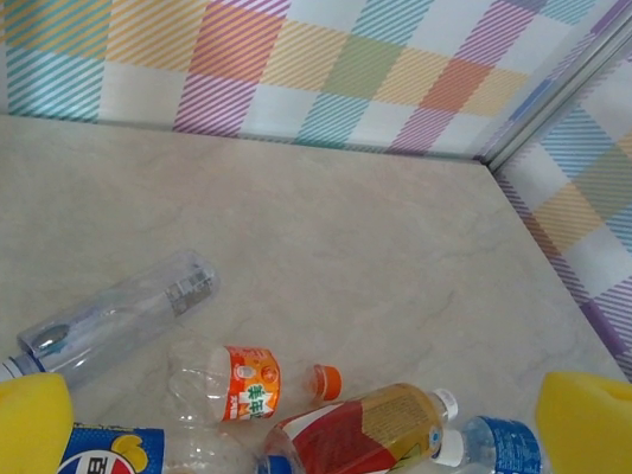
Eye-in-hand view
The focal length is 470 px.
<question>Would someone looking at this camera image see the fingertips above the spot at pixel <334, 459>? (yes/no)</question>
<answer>Yes.</answer>
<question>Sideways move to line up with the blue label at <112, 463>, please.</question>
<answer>Should be 11.4 centimeters left.</answer>
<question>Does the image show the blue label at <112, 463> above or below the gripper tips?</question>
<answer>The blue label at <112, 463> appears below the gripper tips in the image.</answer>
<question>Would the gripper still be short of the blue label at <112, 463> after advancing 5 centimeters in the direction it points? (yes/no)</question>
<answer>yes</answer>
